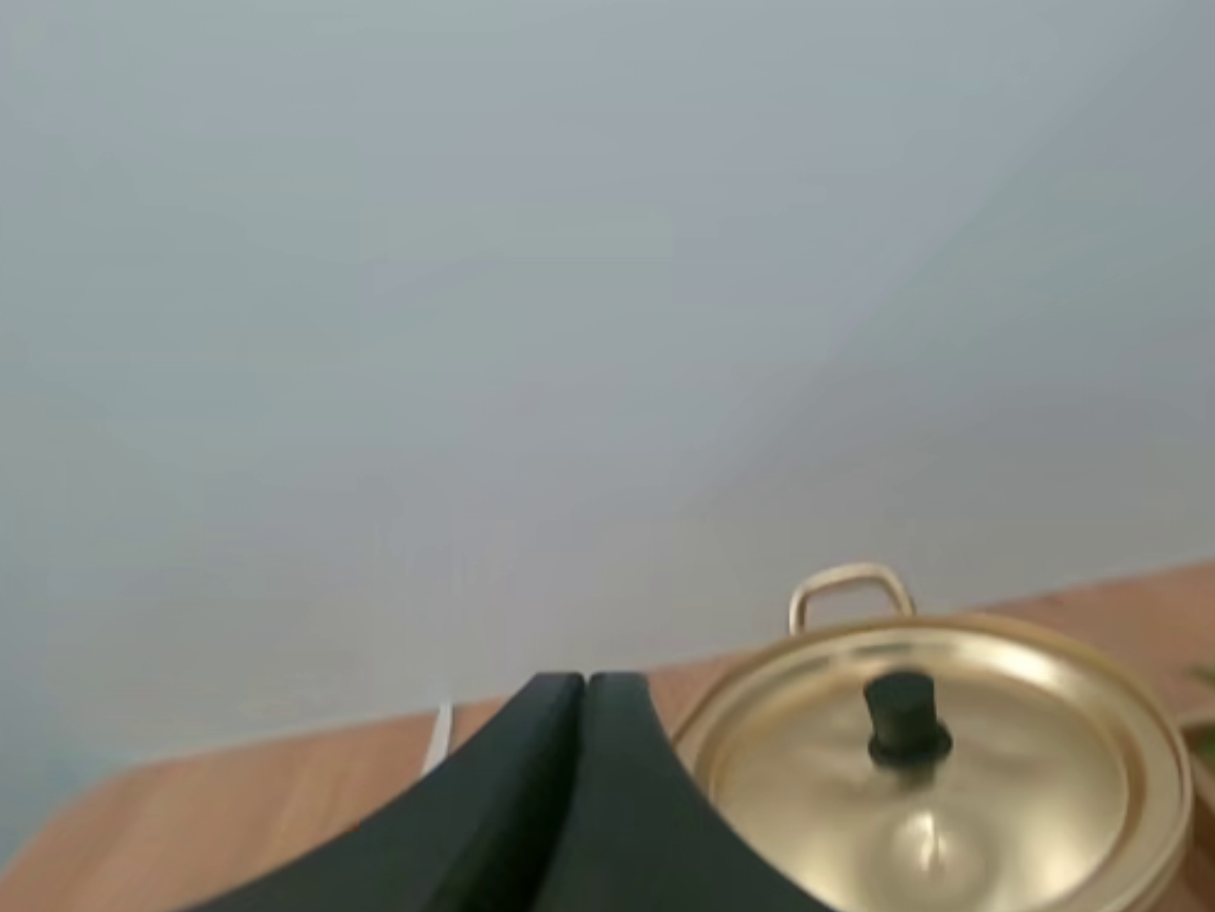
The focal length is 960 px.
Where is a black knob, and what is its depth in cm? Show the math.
Location: (913, 737)
Edge pixels: (904, 670), (912, 767)
Size in the image = sqrt((912 - 904)^2 + (767 - 670)^2) = 97 px
Actual size: about 3.1 cm
Distance = focal length * actual size / size in the image = 960 * 3.1 / 97 = 30.7 cm
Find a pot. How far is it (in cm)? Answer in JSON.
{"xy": [961, 778], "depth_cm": 29.5}
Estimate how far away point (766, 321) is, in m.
0.458
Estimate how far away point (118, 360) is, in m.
0.446
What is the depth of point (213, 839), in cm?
45.8
